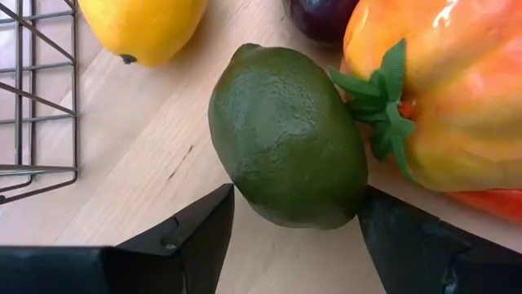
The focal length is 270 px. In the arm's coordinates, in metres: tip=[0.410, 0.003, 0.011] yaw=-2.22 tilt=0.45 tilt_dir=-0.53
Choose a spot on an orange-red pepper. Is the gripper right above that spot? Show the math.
Orange-red pepper: at (444, 91)
Going straight down, the gripper lands at: (287, 195)
Error right in the picture ≈ 0.040 m
Error up in the picture ≈ 0.030 m
Picture right, in the arm's axes = (cos(yaw), sin(yaw)) = (cos(-2.22), sin(-2.22)) = (-0.605, -0.797)
Picture up, in the arm's axes = (-sin(yaw), cos(yaw)) = (0.797, -0.605)
Move = error right × picture right + error up × picture up = 0.040 × (-0.605, -0.797) + 0.030 × (0.797, -0.605) = (0.000, -0.050) m
Goal = tip + move = (0.410, 0.003) + (0.000, -0.050) = (0.410, -0.047) m
Distance to move = √(0.000² + (-0.050)²) = 0.050 m
Lined up (within 0.02 m)? 0.050 ≥ 0.02, so no
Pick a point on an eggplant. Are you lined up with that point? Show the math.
Eggplant: at (322, 19)
Going straight down, the gripper lands at: (287, 195)
Error right in the picture ≈ 0.014 m
Error up in the picture ≈ 0.069 m
Picture right, in the arm's axes = (cos(yaw), sin(yaw)) = (cos(-2.22), sin(-2.22)) = (-0.605, -0.797)
Picture up, in the arm's axes = (-sin(yaw), cos(yaw)) = (0.797, -0.605)
Move = error right × picture right + error up × picture up = 0.014 × (-0.605, -0.797) + 0.069 × (0.797, -0.605) = (0.047, -0.053) m
Goal = tip + move = (0.410, 0.003) + (0.047, -0.053) = (0.457, -0.050) m
Distance to move = √(0.047² + (-0.053)²) = 0.071 m
Lined up (within 0.02 m)? 0.071 ≥ 0.02, so no
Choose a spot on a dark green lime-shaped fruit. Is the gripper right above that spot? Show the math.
Dark green lime-shaped fruit: at (287, 138)
Going straight down, the gripper lands at: (287, 195)
Error right in the picture ≈ -0.001 m
Error up in the picture ≈ 0.019 m
Picture right, in the arm's axes = (cos(yaw), sin(yaw)) = (cos(-2.22), sin(-2.22)) = (-0.605, -0.797)
Picture up, in the arm's axes = (-sin(yaw), cos(yaw)) = (0.797, -0.605)
Move = error right × picture right + error up × picture up = -0.001 × (-0.605, -0.797) + 0.019 × (0.797, -0.605) = (0.016, -0.011) m
Goal = tip + move = (0.410, 0.003) + (0.016, -0.011) = (0.426, -0.008) m
Distance to move = √(0.016² + (-0.011)²) = 0.019 m
Lined up (within 0.02 m)? 0.019 < 0.02, so yes
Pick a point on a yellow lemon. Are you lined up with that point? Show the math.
Yellow lemon: at (143, 27)
Going straight down, the gripper lands at: (287, 195)
Error right in the picture ≈ -0.053 m
Error up in the picture ≈ 0.063 m
Picture right, in the arm's axes = (cos(yaw), sin(yaw)) = (cos(-2.22), sin(-2.22)) = (-0.605, -0.797)
Picture up, in the arm's axes = (-sin(yaw), cos(yaw)) = (0.797, -0.605)
Move = error right × picture right + error up × picture up = -0.053 × (-0.605, -0.797) + 0.063 × (0.797, -0.605) = (0.082, 0.004) m
Goal = tip + move = (0.410, 0.003) + (0.082, 0.004) = (0.492, 0.007) m
Distance to move = √(0.082² + 0.004²) = 0.082 m
Lined up (within 0.02 m)? 0.082 ≥ 0.02, so no
